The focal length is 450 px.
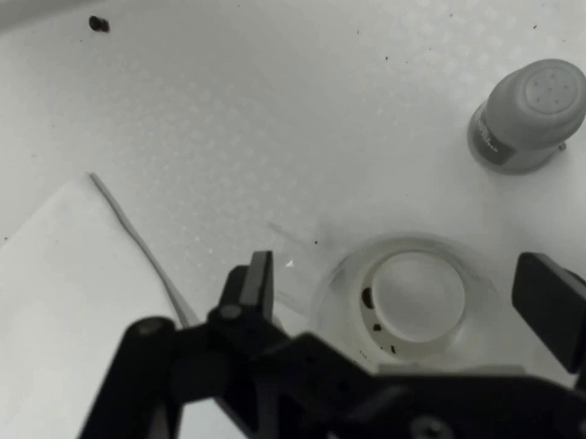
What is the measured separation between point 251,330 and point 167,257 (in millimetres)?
202

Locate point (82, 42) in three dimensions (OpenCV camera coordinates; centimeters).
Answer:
(-14.9, -12.6, 32.2)

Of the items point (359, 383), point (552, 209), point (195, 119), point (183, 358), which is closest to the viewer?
point (359, 383)

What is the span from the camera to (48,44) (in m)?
0.331

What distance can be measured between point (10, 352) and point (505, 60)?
1.220ft

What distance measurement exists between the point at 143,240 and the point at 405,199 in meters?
0.175

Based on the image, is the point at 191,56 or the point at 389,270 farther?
the point at 191,56

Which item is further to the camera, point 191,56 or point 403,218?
point 191,56

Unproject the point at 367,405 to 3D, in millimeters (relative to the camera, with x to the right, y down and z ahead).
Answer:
(13, 33, 79)

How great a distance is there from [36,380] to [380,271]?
0.250 metres

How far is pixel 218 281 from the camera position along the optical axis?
28.9cm

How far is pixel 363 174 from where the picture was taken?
0.262 meters

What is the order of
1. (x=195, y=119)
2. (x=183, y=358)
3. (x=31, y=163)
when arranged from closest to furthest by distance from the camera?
(x=183, y=358) < (x=195, y=119) < (x=31, y=163)

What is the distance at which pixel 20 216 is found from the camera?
0.337 m

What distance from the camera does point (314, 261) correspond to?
10.62 inches

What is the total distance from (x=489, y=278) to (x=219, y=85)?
0.659 ft

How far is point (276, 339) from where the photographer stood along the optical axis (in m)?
0.105

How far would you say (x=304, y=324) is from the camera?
0.889 feet

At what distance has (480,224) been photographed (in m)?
0.243

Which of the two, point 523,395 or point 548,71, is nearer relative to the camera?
point 523,395

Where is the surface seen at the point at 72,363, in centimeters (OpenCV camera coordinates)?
(-15.0, 9.8, 30.9)

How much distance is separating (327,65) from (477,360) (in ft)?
0.625

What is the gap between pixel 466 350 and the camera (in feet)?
0.796
